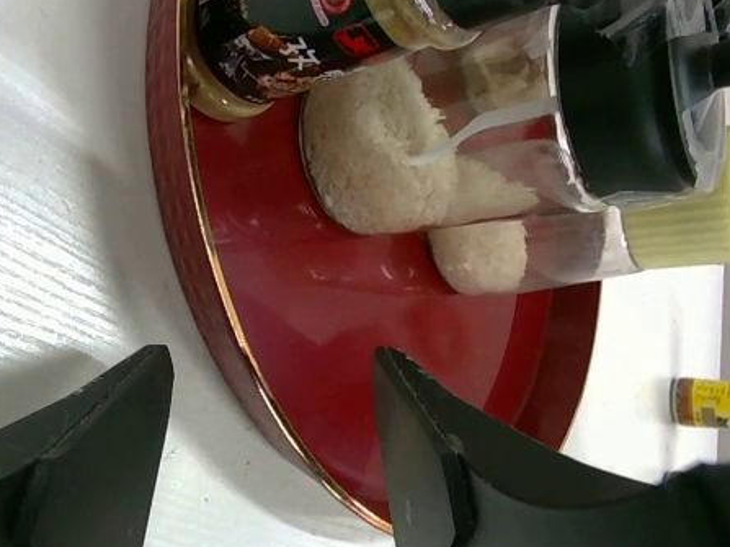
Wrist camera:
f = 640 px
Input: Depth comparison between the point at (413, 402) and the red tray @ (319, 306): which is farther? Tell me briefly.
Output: The red tray @ (319, 306) is deeper.
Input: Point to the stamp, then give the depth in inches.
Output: I don't see the stamp anywhere in the frame.
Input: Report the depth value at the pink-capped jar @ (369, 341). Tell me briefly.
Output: I can't spot any pink-capped jar.
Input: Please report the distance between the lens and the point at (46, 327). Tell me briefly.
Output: Looks like 5.5 inches.
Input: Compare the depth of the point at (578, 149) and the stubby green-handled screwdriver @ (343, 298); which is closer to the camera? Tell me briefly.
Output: I can't see the stubby green-handled screwdriver here.
